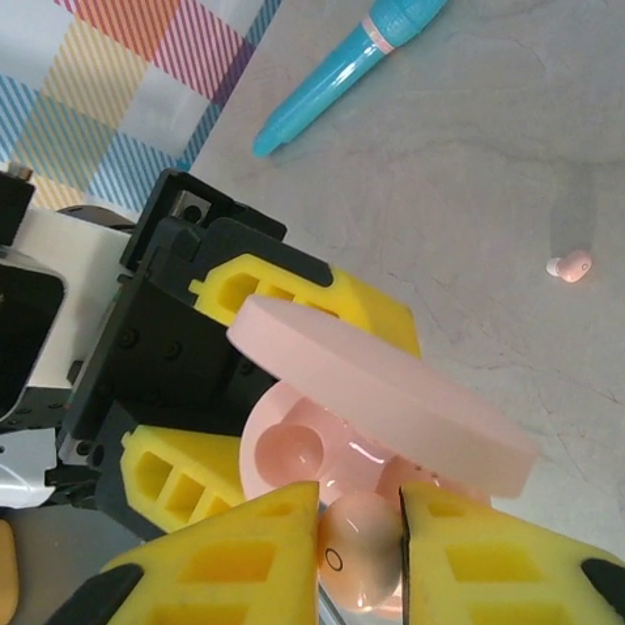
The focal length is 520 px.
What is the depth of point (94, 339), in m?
0.160
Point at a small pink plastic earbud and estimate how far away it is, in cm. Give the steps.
Pixel: (572, 267)
Opposite edges: (551, 274), (591, 260)
Size in the image = sqrt((591 - 551)**2 + (274 - 260)**2) = 42 px
Physical size ~ 2.6 cm
Depth = focal length * physical size / size in the image = 520 * 2.6 / 42 = 32.2 cm
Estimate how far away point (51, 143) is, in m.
0.573
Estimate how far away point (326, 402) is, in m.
0.076
